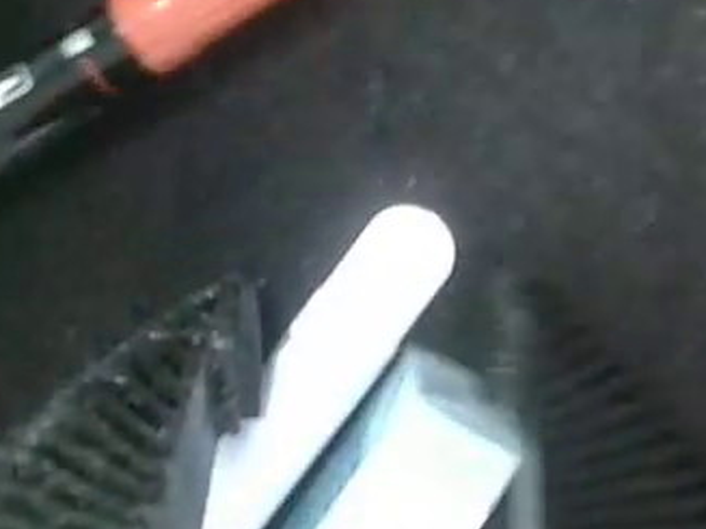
Question: How far is the black red-capped marker near <1, 117> from where the picture was taken? No need to be exact. Don't use digits.
Answer: One hundred nine millimetres

Question: I want to know how far the black red-capped marker near <1, 117> is from the white plastic stick near <398, 264>. No need to be exact. Don't use digits.
Answer: Forty-nine millimetres

Question: what is distance of pixel <458, 171> to the camera
No need to be exact. Don't use digits.
Answer: One hundred twenty millimetres

Question: Determine the distance from pixel <316, 279> to pixel <301, 294>. No need to be exact. Don't use digits.
Answer: Three millimetres

Question: What's the z-distance of the white plastic stick near <398, 264> from the camera? No need to be exact. Don't use digits.
Answer: One hundred twenty-one millimetres

Question: What distance is there between pixel <167, 128> and pixel <229, 348>? No need to be exact. Don't use digits.
Answer: Twenty-eight millimetres

Question: How far away does pixel <301, 294> sit from the point where this was shot? No need to be exact. Don't use digits.
Answer: One hundred twenty-six millimetres

